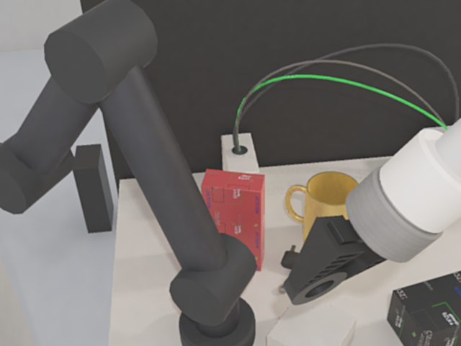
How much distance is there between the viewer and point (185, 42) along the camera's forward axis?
95.6cm

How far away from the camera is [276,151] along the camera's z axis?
1.110m

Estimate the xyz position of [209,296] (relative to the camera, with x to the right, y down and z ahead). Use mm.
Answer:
(-25, 146, 709)

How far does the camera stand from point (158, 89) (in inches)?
39.54

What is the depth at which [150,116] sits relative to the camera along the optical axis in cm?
63.3

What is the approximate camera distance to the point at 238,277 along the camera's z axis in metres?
0.735

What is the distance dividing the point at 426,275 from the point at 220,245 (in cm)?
36.3

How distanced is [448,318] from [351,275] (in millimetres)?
260

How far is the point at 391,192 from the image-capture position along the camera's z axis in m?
0.474

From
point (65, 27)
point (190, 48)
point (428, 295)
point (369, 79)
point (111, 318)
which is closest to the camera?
point (65, 27)

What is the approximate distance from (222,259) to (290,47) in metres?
0.415

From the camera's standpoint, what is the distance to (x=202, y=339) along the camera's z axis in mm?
787

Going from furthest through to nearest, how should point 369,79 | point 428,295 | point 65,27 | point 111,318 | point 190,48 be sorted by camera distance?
point 369,79 → point 190,48 → point 111,318 → point 428,295 → point 65,27

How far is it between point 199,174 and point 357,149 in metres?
0.302

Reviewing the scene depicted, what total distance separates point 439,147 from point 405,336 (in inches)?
16.48

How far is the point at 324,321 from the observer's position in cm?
78.7

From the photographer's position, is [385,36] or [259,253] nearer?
[259,253]

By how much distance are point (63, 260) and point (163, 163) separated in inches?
65.51

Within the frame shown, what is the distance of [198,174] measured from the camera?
1113 millimetres

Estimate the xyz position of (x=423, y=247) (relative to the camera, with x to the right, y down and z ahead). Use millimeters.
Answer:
(159, 61, 491)

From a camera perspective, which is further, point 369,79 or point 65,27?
point 369,79

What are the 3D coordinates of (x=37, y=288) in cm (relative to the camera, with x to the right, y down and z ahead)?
(-67.6, 40.4, 209.2)

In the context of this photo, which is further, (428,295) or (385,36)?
(385,36)
